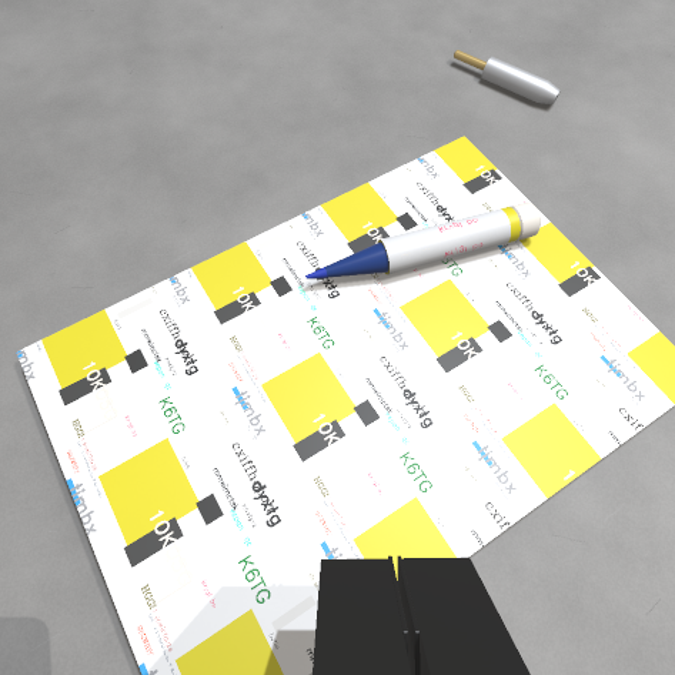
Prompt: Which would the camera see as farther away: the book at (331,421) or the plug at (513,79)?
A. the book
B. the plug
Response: B

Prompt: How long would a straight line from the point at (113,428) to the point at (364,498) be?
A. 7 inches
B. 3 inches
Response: B

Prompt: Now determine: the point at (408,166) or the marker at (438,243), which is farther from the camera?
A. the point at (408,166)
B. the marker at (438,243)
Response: A

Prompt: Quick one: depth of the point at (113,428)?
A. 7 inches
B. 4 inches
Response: A

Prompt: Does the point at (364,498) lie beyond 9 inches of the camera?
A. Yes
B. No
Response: B

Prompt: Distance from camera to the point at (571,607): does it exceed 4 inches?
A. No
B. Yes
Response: B

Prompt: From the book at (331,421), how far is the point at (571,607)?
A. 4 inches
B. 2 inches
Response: A

